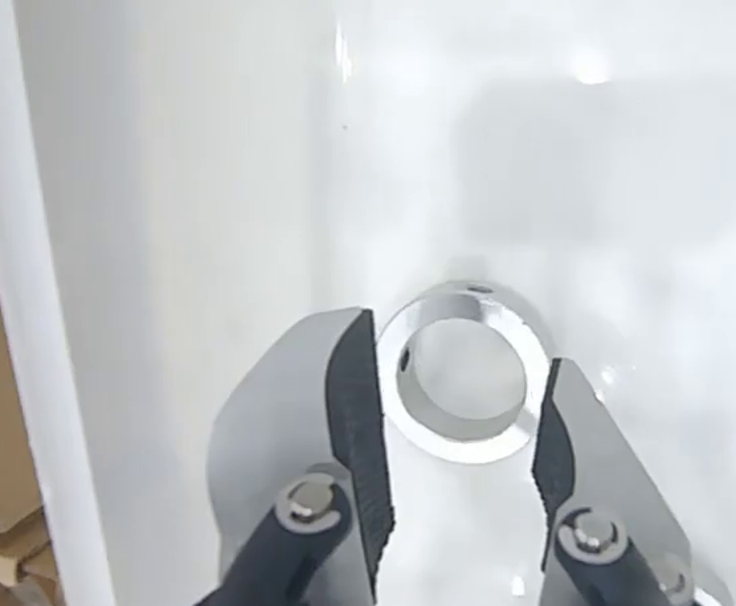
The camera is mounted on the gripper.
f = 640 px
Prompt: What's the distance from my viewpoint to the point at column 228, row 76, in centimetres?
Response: 18.8 centimetres.

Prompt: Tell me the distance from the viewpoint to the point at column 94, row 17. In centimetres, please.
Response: 19.6 centimetres.

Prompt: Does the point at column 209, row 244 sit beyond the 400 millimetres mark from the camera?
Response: No.

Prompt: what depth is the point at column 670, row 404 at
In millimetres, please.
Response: 163 millimetres.

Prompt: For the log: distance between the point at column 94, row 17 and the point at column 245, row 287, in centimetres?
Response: 8.6 centimetres.

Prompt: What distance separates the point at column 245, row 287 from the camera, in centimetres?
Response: 20.3 centimetres.

